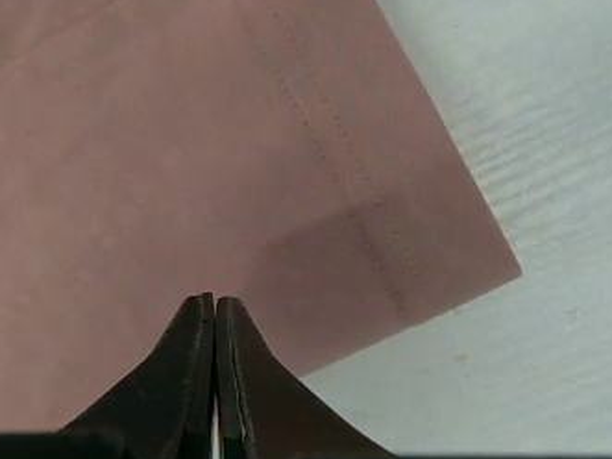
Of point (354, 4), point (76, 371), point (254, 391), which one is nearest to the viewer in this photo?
point (254, 391)

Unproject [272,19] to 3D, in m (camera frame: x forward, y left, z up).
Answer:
(0.157, 0.007, 0.045)

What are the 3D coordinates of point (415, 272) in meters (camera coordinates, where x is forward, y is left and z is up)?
(0.173, -0.025, -0.010)

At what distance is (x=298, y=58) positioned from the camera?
15.9cm

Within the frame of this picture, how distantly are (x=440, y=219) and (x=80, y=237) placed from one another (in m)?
0.085

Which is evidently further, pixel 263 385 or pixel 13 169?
pixel 13 169

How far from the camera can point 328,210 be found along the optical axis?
0.169 meters

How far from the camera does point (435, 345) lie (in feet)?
0.586

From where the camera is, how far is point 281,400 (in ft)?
0.299

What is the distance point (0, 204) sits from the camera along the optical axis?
0.168 meters

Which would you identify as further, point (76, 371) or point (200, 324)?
point (76, 371)

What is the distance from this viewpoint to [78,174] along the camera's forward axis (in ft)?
0.546

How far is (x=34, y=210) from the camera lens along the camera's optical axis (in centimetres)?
16.9

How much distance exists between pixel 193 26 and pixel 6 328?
0.291 ft

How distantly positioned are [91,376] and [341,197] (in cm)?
7.8

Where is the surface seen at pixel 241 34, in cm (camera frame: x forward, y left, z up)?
(15.8, 1.4, 4.3)

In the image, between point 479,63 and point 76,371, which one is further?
point 76,371

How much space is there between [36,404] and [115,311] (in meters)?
0.035

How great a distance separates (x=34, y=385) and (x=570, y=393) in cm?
13.4

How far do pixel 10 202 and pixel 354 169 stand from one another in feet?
0.269

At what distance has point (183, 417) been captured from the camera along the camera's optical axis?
0.084 m

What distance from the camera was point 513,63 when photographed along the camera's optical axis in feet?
0.525

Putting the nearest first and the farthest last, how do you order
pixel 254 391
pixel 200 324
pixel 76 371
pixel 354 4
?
pixel 254 391
pixel 200 324
pixel 354 4
pixel 76 371
